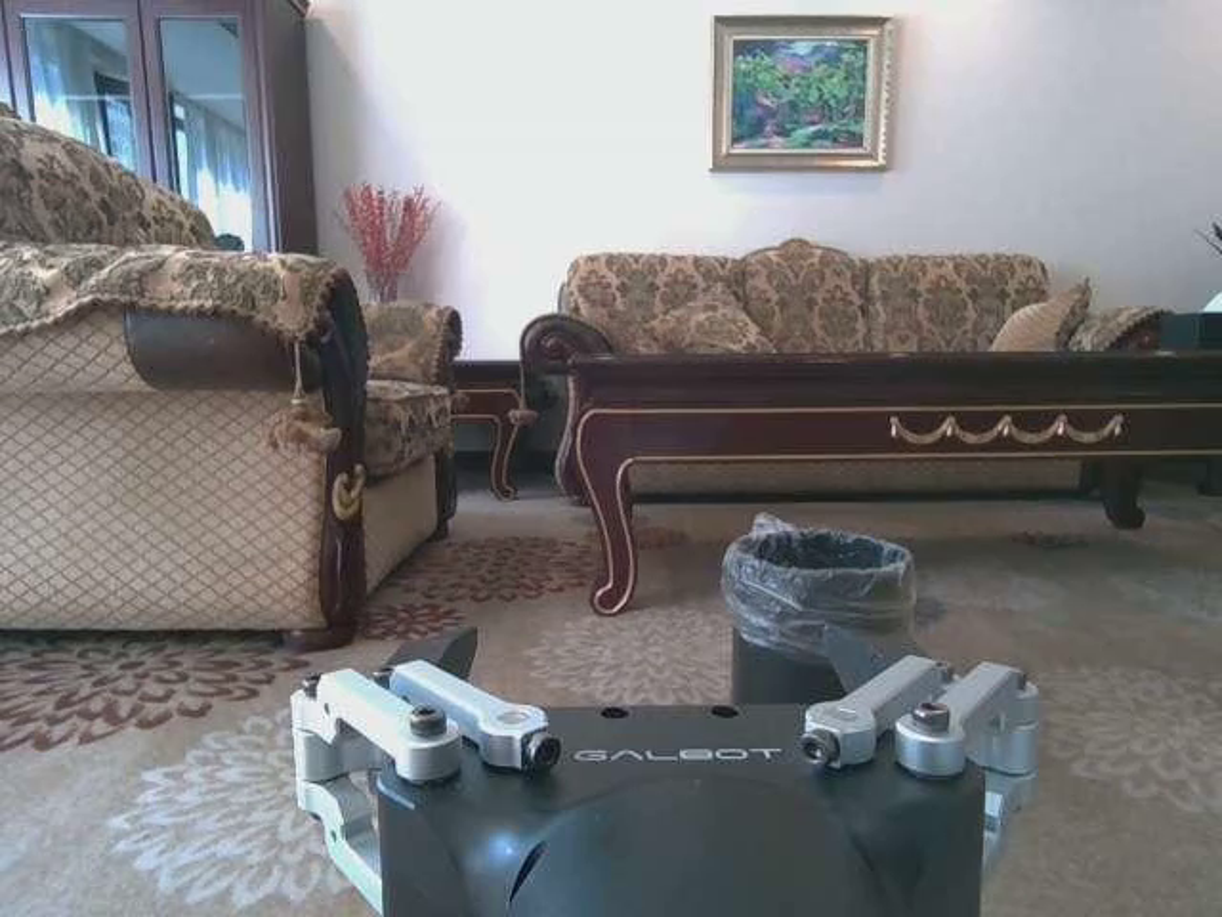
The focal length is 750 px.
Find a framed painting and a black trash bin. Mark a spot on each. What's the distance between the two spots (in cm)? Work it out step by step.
Framed painting: at (799, 81), depth ≈ 330.9 cm
Black trash bin: at (795, 581), depth ≈ 84.2 cm
Offset across the image ≈ 194.4 cm
Depth offset = 330.9 - 84.2 = 246.7 cm
Distance = √(offset across the image² + depth offset²) = √(194.4² + 246.7²) = 314.1 cm
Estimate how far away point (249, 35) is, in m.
2.884
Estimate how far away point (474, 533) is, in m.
2.196
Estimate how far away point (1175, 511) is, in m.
2.415
